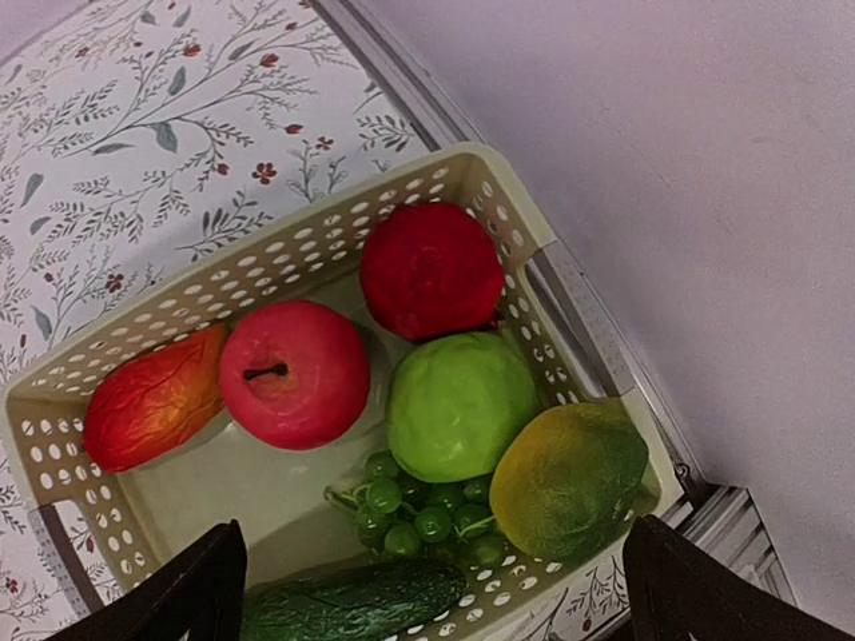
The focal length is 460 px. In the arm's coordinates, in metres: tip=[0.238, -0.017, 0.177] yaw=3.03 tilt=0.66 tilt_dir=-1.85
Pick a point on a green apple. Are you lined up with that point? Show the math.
Green apple: at (461, 394)
Going straight down, the gripper lands at: (401, 472)
Error right in the picture: about 0.025 m
Error up in the picture: about 0.039 m
Picture right, in the arm's axes = (cos(yaw), sin(yaw)) = (cos(3.03), sin(3.03)) = (-0.994, 0.111)
Picture up, in the arm's axes = (-sin(yaw), cos(yaw)) = (-0.111, -0.994)
Move = error right * picture right + error up * picture up = 0.025 * (-0.994, 0.111) + 0.039 * (-0.111, -0.994) = (-0.029, -0.036) m
Target = tip + move = (0.238, -0.017) + (-0.029, -0.036) = (0.209, -0.053) m
Distance to move = sqrt((-0.029)^2 + (-0.036)^2) = 0.046 m
Lined up (within 0.02 m)? 0.046 >= 0.02, so no
